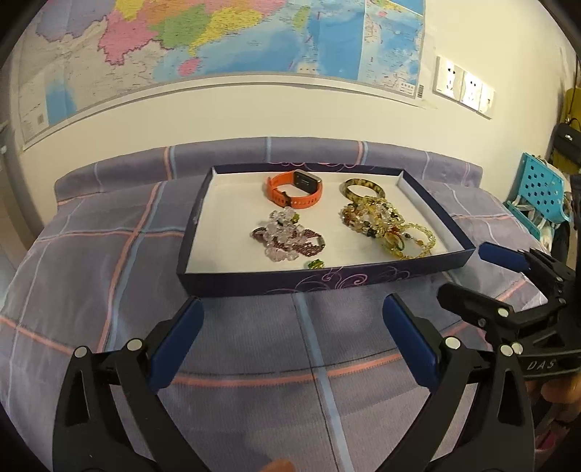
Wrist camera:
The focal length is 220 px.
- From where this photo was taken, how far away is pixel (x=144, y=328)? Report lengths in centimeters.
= 13.5
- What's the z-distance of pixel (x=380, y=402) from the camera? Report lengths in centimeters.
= 11.0
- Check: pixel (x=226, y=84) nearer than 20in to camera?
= yes
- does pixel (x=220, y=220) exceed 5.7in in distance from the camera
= yes
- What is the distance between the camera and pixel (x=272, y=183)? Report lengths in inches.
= 10.8
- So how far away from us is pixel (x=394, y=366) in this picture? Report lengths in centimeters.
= 13.0
